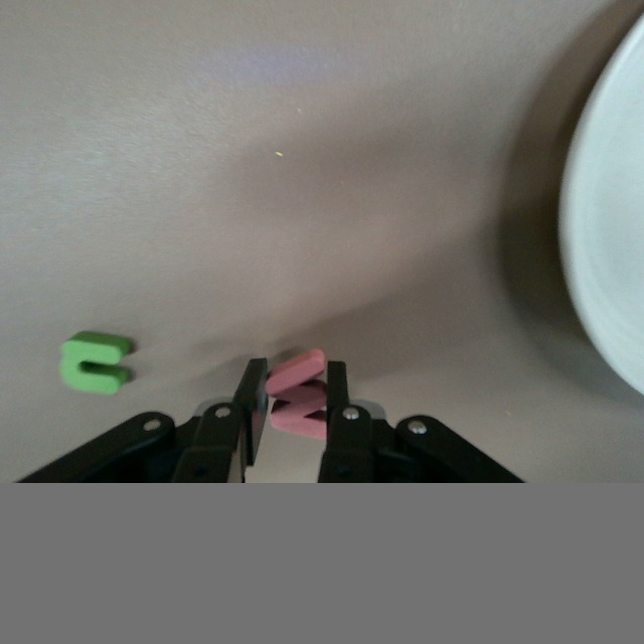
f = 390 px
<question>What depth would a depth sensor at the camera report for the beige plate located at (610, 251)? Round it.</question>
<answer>6 inches</answer>
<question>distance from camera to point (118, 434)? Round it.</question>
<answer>4 inches</answer>
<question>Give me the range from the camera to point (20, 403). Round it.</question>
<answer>7 inches</answer>
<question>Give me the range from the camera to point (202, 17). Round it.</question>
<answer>6 inches</answer>
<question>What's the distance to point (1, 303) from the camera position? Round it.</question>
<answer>6 inches</answer>
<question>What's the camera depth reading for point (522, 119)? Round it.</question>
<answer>6 inches</answer>
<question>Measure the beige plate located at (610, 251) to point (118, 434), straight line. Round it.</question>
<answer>7 inches</answer>
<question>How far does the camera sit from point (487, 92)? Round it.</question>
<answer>6 inches</answer>
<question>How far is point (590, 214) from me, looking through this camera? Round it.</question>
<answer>6 inches</answer>
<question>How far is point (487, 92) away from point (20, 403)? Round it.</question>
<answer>9 inches</answer>
